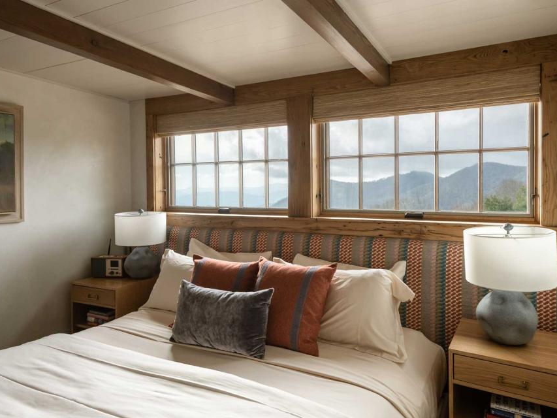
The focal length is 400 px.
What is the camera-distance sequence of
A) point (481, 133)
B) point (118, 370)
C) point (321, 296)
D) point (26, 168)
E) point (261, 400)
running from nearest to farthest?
point (261, 400) → point (118, 370) → point (321, 296) → point (481, 133) → point (26, 168)

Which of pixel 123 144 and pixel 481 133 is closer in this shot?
pixel 481 133

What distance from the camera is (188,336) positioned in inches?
81.8

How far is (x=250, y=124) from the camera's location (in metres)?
3.17

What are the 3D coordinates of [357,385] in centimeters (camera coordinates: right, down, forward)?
(34, 76, 170)

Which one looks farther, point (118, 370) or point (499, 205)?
point (499, 205)

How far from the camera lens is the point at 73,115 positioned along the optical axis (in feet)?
10.8

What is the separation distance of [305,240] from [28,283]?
6.96 feet

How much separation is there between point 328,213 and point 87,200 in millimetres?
2077

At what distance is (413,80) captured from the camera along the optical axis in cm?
256

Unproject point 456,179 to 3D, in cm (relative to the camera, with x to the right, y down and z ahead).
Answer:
(115, -19, 257)

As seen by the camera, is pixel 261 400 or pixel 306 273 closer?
pixel 261 400

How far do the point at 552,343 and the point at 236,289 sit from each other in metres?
1.63

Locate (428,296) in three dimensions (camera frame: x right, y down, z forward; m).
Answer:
(0.91, 0.53, 2.41)

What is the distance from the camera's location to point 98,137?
350 centimetres

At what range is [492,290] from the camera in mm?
2130

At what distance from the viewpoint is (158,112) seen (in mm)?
3612

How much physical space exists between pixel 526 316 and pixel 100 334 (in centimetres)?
224

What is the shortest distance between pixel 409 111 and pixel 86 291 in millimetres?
2751

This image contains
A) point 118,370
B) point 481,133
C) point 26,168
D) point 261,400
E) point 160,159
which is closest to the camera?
point 261,400

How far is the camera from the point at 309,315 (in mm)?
2035

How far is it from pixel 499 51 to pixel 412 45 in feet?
1.66

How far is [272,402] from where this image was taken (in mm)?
1455
